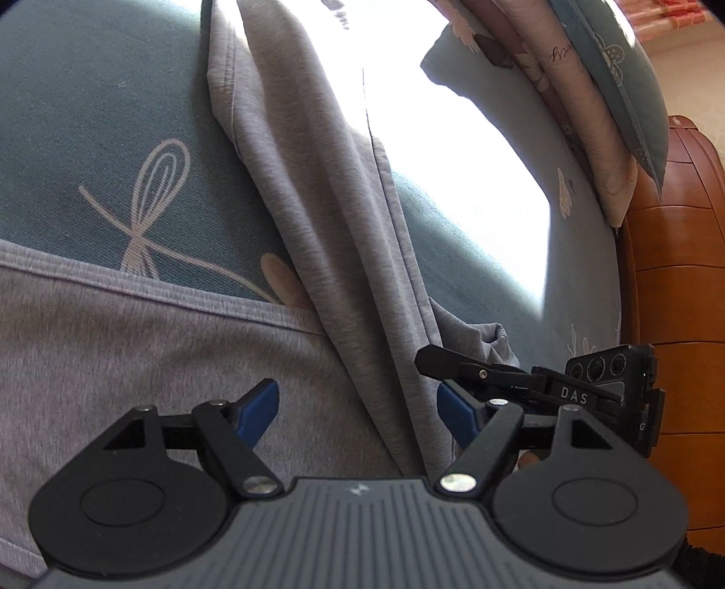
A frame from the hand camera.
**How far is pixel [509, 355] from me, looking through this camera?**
31.4 cm from the camera.

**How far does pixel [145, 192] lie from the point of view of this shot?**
About 14.8 cm from the camera.

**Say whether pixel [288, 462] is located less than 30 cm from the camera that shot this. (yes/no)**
Yes

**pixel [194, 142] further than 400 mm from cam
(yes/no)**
No

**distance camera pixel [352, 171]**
It's roughly 19.0 cm from the lens.

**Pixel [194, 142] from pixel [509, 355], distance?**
About 32.4 cm.

